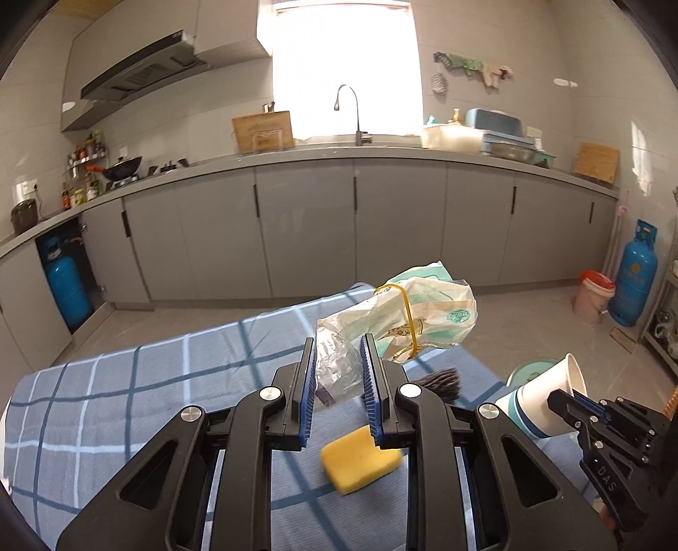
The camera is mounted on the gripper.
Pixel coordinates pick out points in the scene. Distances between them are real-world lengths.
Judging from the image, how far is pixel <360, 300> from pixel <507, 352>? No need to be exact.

roughly 35 inches

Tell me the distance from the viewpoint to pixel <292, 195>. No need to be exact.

43 inches, roughly.

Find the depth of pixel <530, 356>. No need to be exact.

Depth: 35 inches.

